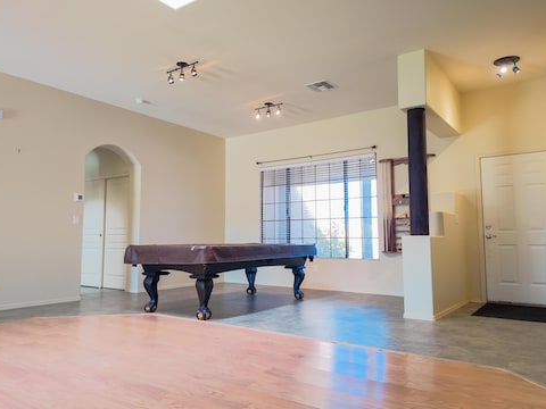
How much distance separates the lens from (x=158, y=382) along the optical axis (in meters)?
2.33

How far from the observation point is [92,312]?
15.0 feet

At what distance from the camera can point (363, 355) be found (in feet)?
9.70

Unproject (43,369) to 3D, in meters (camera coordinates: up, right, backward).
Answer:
(-1.05, -1.45, -2.53)

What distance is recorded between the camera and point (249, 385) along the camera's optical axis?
90.4 inches

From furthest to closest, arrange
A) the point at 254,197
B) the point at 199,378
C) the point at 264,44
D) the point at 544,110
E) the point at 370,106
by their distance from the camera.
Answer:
the point at 254,197, the point at 370,106, the point at 544,110, the point at 264,44, the point at 199,378

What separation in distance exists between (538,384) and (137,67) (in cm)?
484

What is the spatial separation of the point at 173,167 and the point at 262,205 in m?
1.82

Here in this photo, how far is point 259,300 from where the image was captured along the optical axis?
5.61 metres

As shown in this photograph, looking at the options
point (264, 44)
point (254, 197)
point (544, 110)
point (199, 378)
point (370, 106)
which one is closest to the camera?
point (199, 378)

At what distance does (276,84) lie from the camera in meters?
5.52

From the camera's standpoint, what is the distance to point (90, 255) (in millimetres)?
7453

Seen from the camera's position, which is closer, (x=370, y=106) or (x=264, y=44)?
(x=264, y=44)

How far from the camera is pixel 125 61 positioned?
185 inches

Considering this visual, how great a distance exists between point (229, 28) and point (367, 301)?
3832 mm

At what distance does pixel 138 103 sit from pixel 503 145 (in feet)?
17.3

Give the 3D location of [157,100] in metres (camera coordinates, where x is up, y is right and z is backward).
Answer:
(1.56, -1.73, -6.05)

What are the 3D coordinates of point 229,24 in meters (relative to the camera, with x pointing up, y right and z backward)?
(1.74, -0.43, -3.92)

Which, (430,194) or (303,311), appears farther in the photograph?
(430,194)

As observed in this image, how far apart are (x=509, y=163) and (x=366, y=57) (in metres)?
2.53

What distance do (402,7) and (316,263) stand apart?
437 centimetres

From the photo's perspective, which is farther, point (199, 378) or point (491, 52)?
point (491, 52)

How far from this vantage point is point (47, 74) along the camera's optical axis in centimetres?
502
